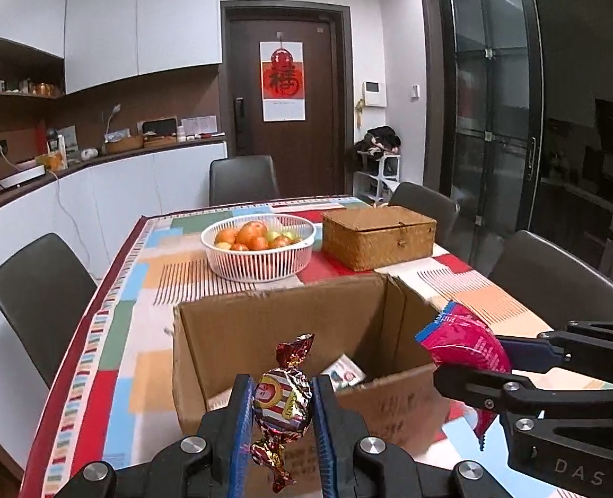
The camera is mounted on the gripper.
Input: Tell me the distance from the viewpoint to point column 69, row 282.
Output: approx. 781mm
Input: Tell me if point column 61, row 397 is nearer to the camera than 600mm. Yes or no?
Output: yes
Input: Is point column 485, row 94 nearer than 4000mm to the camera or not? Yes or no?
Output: yes
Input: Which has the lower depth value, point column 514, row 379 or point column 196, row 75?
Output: point column 514, row 379
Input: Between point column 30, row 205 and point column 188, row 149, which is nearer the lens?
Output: point column 30, row 205
